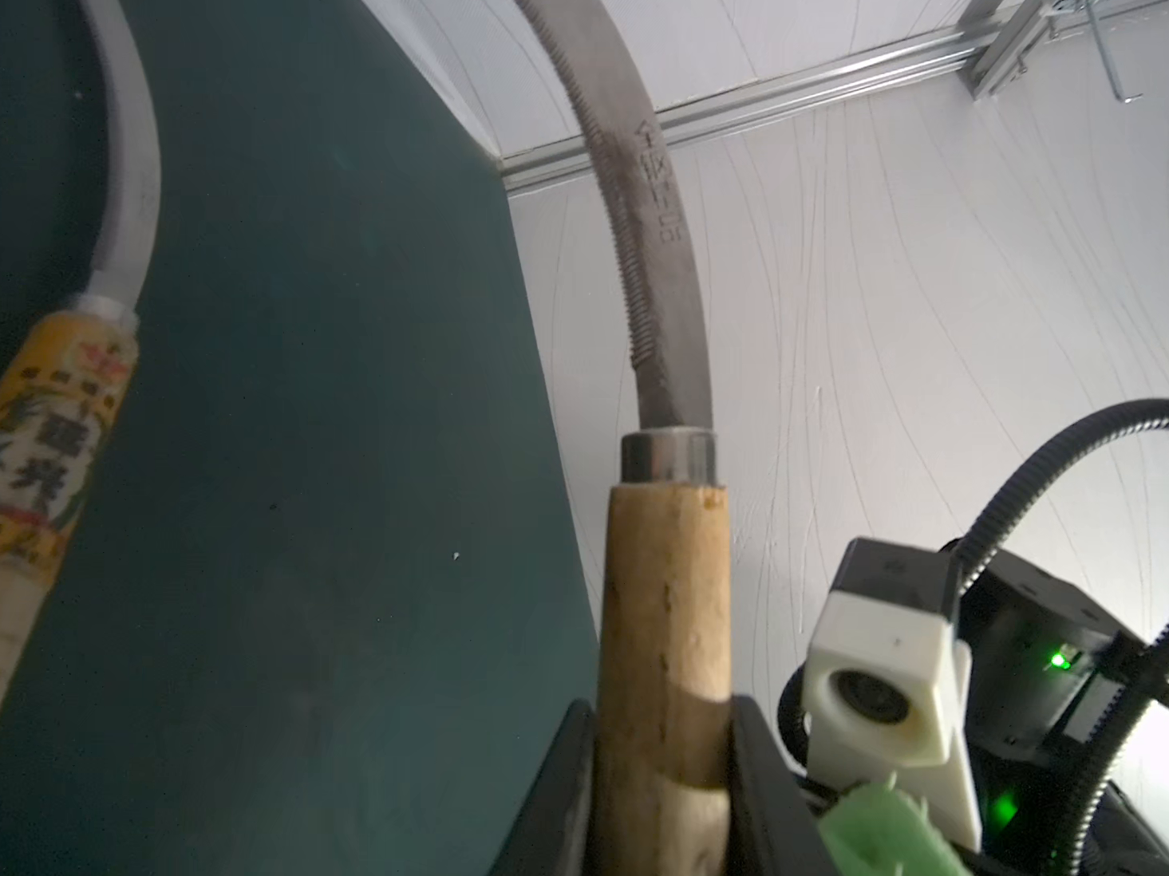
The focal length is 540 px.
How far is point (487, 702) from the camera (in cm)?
32.9
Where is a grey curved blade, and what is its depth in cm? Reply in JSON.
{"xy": [657, 242], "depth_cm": 8.1}
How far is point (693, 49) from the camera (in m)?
0.529
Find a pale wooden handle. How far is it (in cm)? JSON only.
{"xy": [662, 688], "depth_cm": 6.8}
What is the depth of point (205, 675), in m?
0.164
